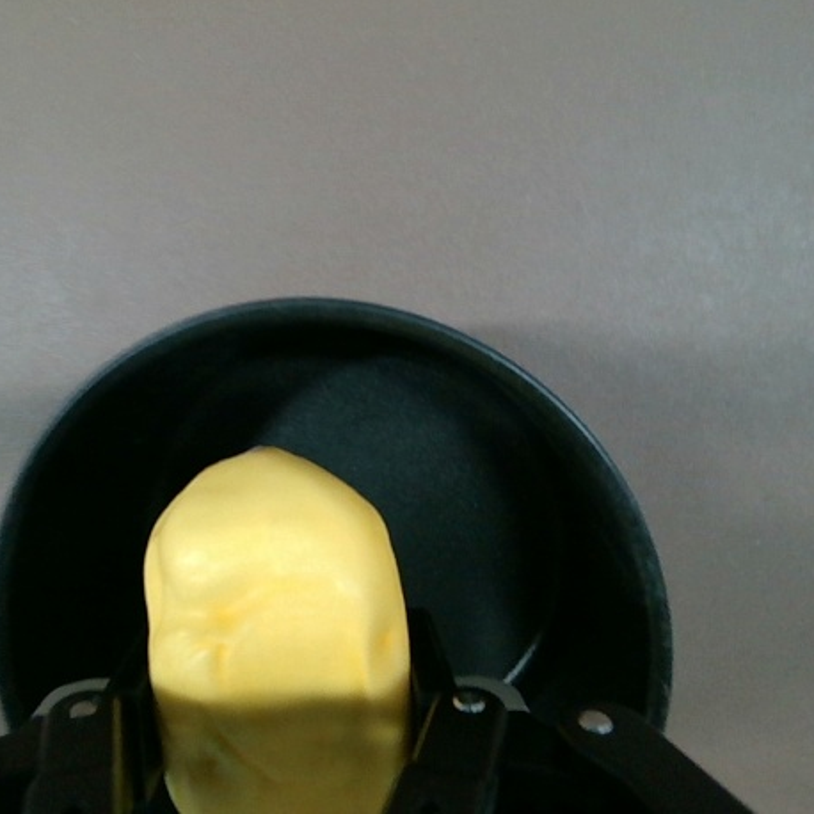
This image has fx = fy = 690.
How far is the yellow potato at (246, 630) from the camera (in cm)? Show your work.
Real size ≈ 4.8 cm
Endpoints: (150, 630), (407, 630)
Size in the image = 407 − 150 = 257 px
Distance from the camera = focal length × real size ÷ size in the image = 690 × 4.8 ÷ 257 = 12.9 cm
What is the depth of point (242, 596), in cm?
12.5
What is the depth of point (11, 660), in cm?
17.3
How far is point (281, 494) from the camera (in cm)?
13.7
